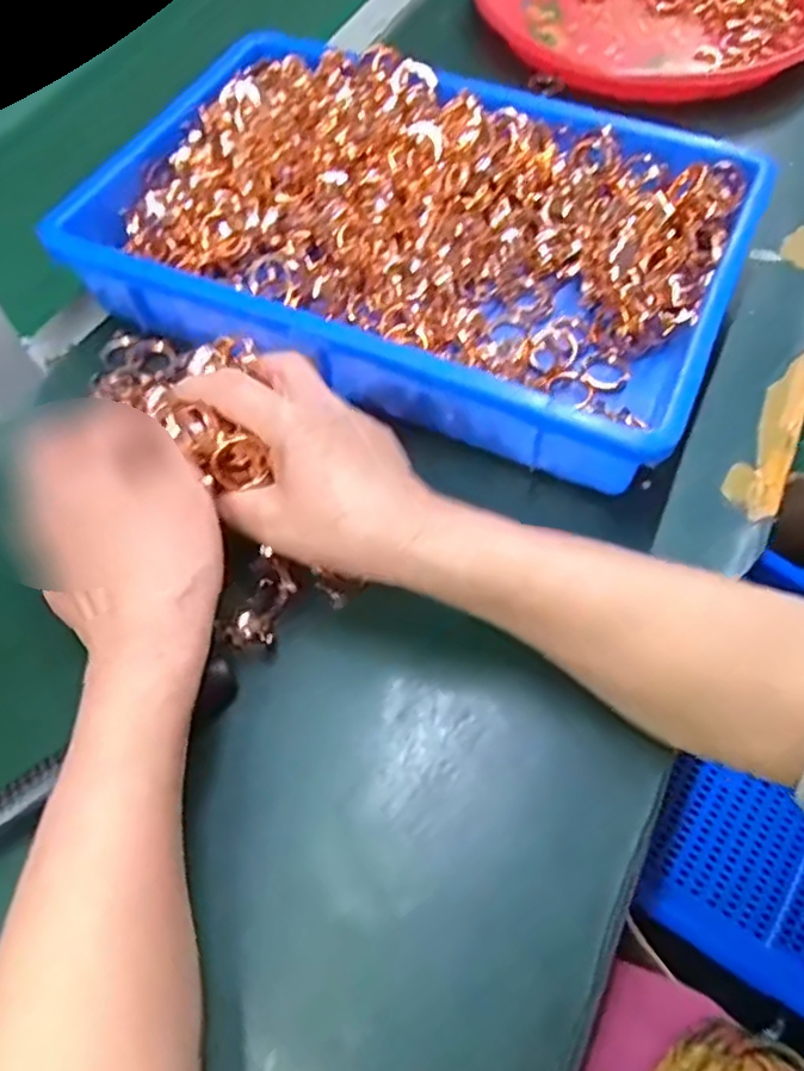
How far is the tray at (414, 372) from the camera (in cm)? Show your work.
Edge pixels: (46, 214), (680, 442)
Actual size: about 40.8 cm
Size in pixels = sqrt((680 - 46)^2 + (442 - 214)^2) = 674 px
Focal length: about 750 px
Distance from the camera = focal length * actual size / size in pixels = 750 * 40.8 / 674 = 45.4 cm
